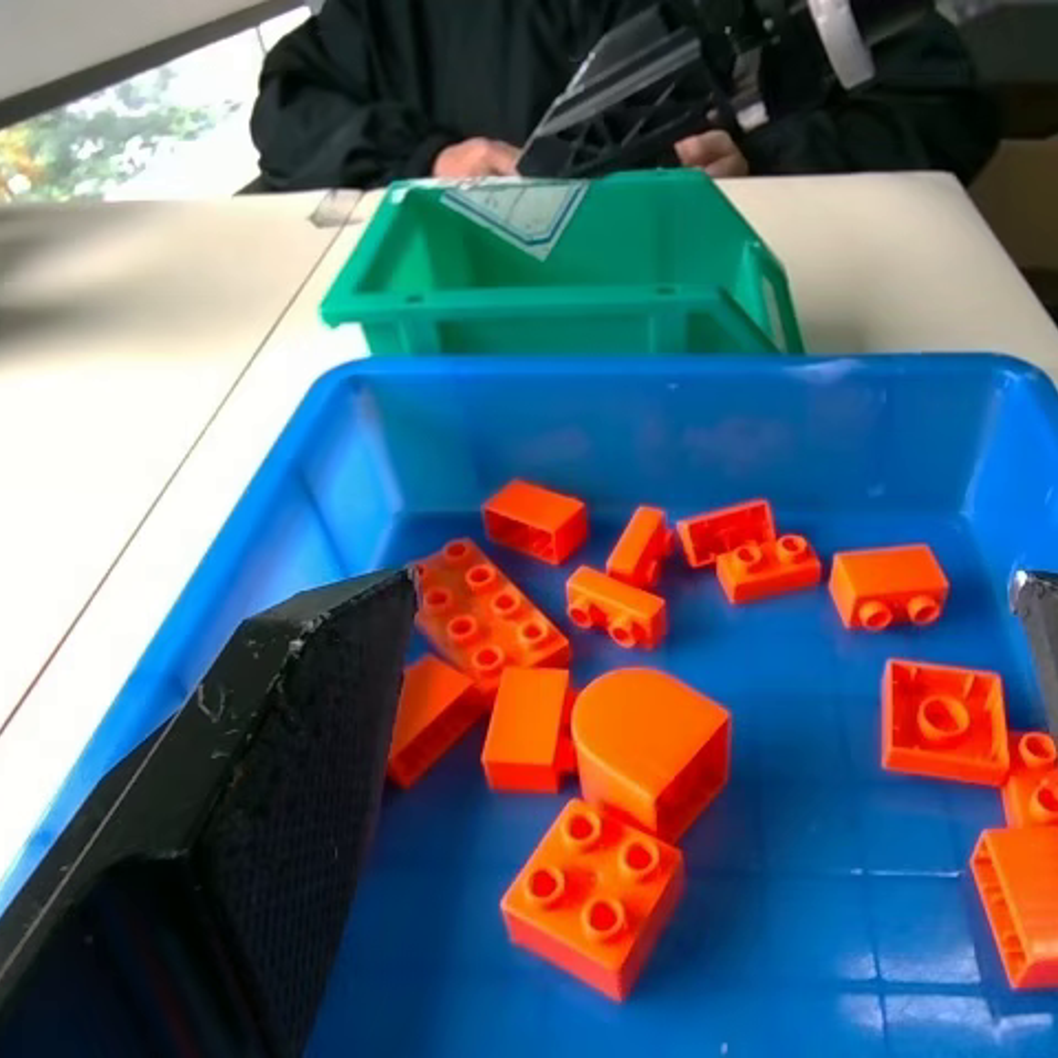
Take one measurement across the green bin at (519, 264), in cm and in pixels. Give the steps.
True size ≈ 17.6 cm
Opposite edges: (344, 267), (776, 260)
Apparent size = sqrt((776 - 344)^2 + (267 - 260)^2) = 432 px
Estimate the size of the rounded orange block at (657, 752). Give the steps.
True size ≈ 4.3 cm
Opposite edges: (573, 710), (721, 784)
Apparent size = sqrt((721 - 573)^2 + (784 - 710)^2) = 165 px
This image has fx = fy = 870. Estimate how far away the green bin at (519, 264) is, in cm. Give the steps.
Depth = focal length * true size / apparent size = 870 * 17.6 / 432 = 35.4 cm
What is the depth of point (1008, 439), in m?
0.275
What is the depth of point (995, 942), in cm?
19.3
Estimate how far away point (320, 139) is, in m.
0.793
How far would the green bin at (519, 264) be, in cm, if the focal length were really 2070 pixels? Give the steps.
Depth = focal length * true size / apparent size = 2070 * 17.6 / 432 = 84.3 cm
